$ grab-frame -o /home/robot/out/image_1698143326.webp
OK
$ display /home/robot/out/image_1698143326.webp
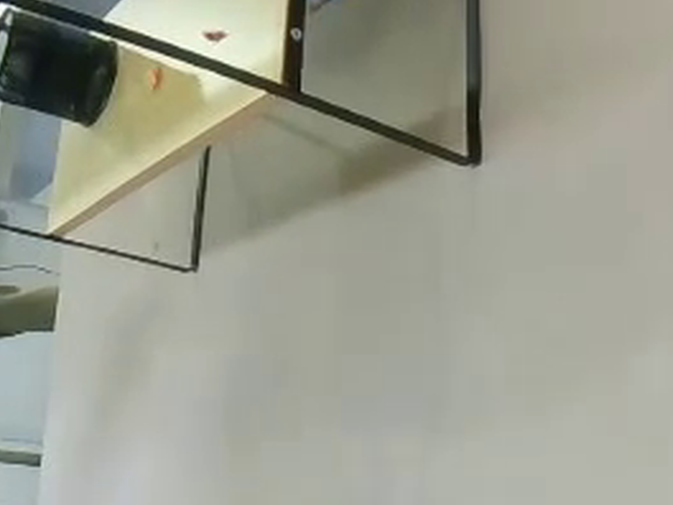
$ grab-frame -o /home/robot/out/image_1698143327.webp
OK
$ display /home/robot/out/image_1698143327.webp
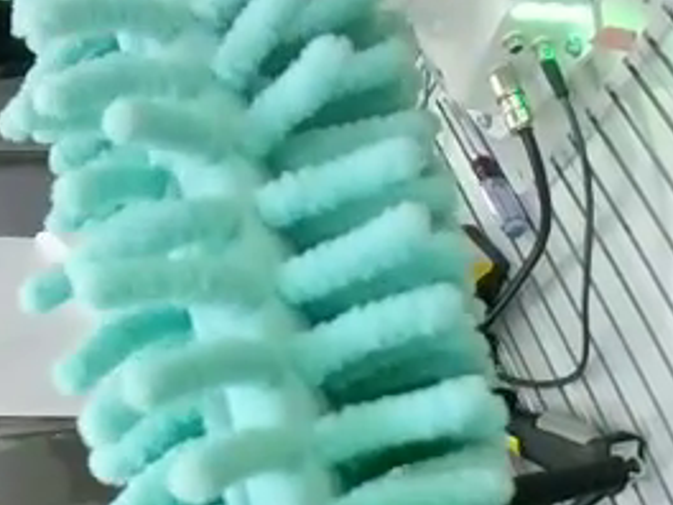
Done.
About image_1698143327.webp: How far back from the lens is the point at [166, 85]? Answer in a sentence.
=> The picture puts the point at [166, 85] at a depth of 149 mm.
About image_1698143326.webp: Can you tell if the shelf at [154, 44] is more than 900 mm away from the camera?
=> no
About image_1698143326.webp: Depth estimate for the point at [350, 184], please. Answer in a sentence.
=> As far as I can tell, the point at [350, 184] is 735 mm from the camera.
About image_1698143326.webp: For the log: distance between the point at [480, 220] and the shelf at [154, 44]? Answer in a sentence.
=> The straight-line distance between the point at [480, 220] and the shelf at [154, 44] is 247 mm.
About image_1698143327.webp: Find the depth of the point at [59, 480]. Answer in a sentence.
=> The point at [59, 480] has a depth from the camera of 2837 mm.
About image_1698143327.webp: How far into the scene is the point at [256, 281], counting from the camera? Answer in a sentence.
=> The estimated depth of the point at [256, 281] from the camera is 131 mm.
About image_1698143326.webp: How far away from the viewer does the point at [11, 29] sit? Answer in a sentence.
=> The estimated depth of the point at [11, 29] from the camera is 754 mm.
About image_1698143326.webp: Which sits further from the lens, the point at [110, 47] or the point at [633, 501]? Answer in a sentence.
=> Measured from the camera, the farther of the point at [633, 501] and the point at [110, 47] is the point at [110, 47].
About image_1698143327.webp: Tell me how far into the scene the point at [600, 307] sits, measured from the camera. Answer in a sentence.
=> The camera depth at the point at [600, 307] is 755 mm.
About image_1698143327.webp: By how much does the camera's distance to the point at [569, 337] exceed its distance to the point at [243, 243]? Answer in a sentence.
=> Relative to the camera, the point at [569, 337] is deeper than the point at [243, 243] by 651 mm.
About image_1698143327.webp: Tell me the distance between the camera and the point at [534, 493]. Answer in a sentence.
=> From the lens, the point at [534, 493] is about 556 mm away.
